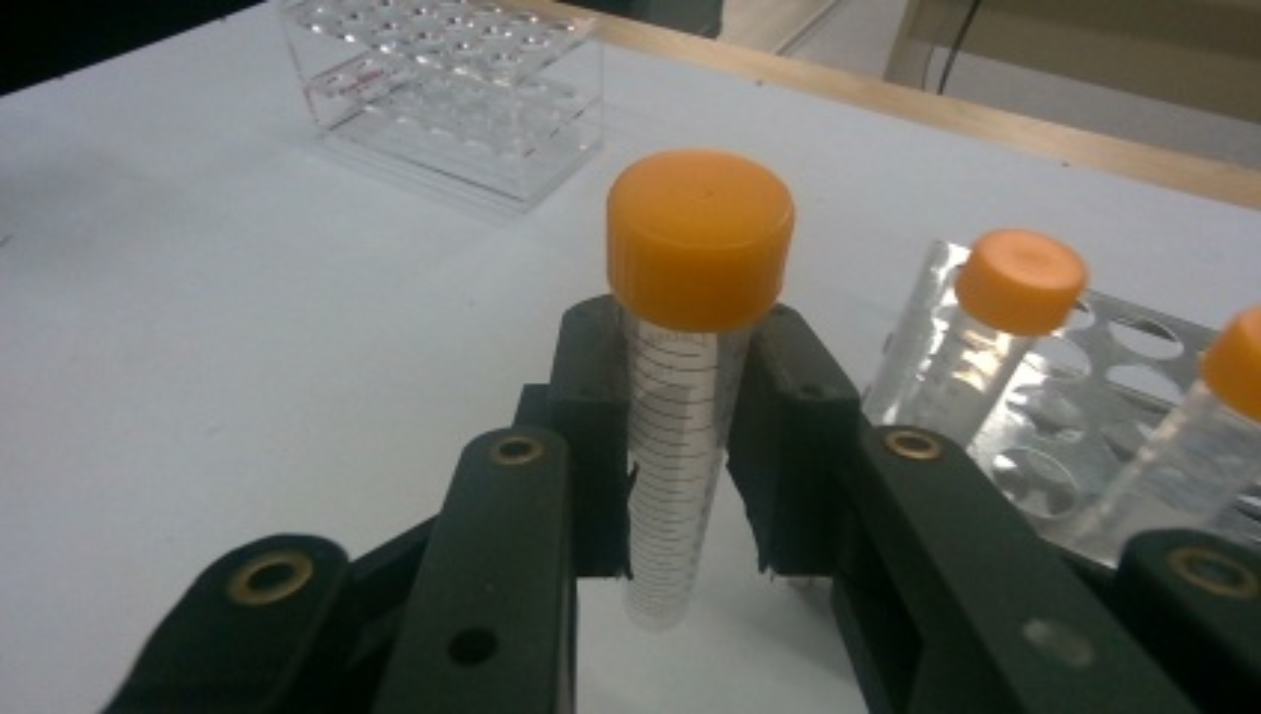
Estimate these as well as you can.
Considering only the orange cap near x=1021, y=275 and the orange-capped tube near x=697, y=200, is the orange-capped tube in the background or the foreground?
1) the background 2) the foreground
=> 2
If they were exactly equal in size, which would fill more of the frame: the orange cap near x=1021, y=275 or the orange-capped tube?
1) the orange-capped tube 2) the orange cap
=> 1
Turned a quarter turn clockwise, would the orange-capped tube sit above the orange cap near x=1021, y=275 in the picture?
1) no 2) yes
=> 2
Which side of the image centre has room free of the orange cap near x=1021, y=275, right or left?
1) left 2) right
=> 1
